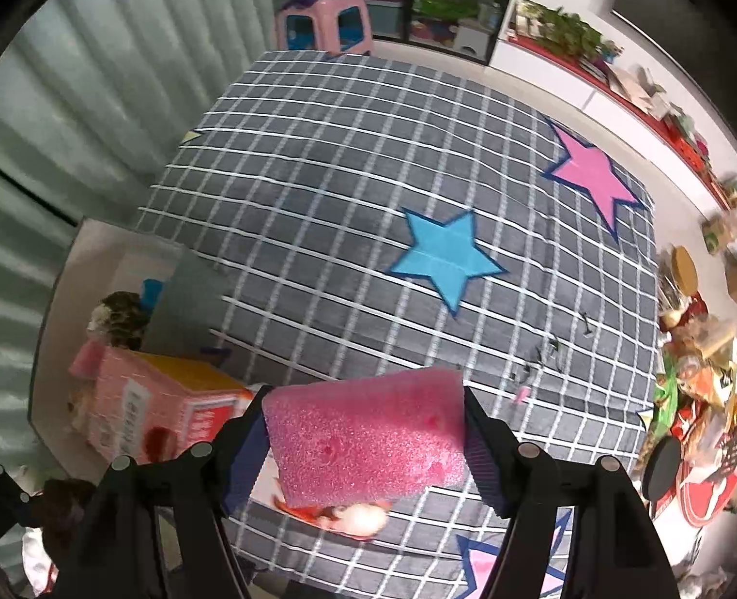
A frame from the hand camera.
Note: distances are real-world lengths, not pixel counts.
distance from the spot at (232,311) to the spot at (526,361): 33 centimeters
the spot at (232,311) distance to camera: 30 centimeters
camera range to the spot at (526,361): 29 centimeters
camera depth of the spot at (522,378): 29 centimeters
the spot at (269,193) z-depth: 34 centimeters
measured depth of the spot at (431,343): 30 centimeters
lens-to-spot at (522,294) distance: 31 centimeters
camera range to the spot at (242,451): 7 centimeters
